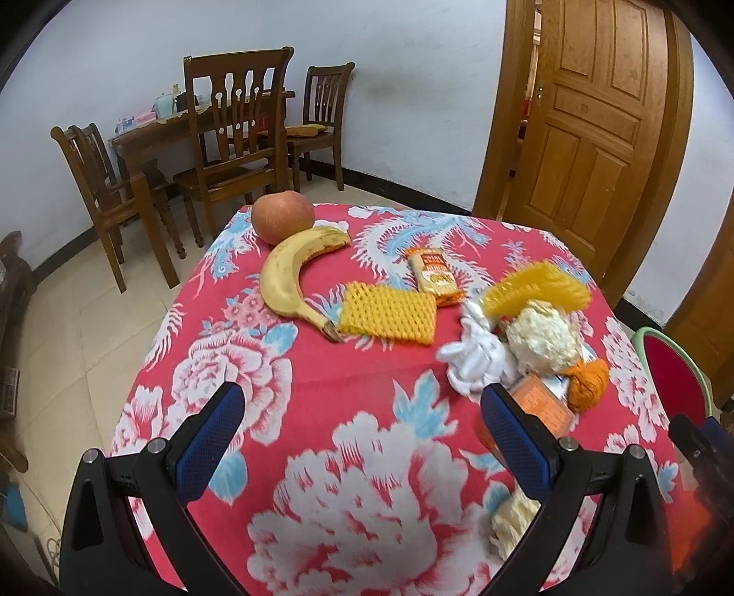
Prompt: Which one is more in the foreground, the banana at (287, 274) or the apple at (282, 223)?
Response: the banana

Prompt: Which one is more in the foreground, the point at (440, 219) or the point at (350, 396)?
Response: the point at (350, 396)

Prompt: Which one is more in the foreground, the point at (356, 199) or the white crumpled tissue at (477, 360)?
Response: the white crumpled tissue at (477, 360)

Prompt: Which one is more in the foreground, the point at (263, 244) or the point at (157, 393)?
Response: the point at (157, 393)

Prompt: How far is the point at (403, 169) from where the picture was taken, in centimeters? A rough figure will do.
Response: around 161 centimetres

